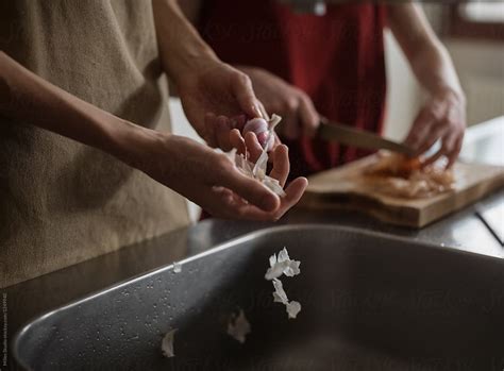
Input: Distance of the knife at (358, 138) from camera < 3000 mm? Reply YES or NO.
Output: YES
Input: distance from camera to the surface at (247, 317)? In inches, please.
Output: about 64.9 in
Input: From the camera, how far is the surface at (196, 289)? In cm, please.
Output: about 157.9 cm
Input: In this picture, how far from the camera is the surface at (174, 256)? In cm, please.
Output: about 158.2 cm
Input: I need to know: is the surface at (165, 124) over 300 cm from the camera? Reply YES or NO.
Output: NO
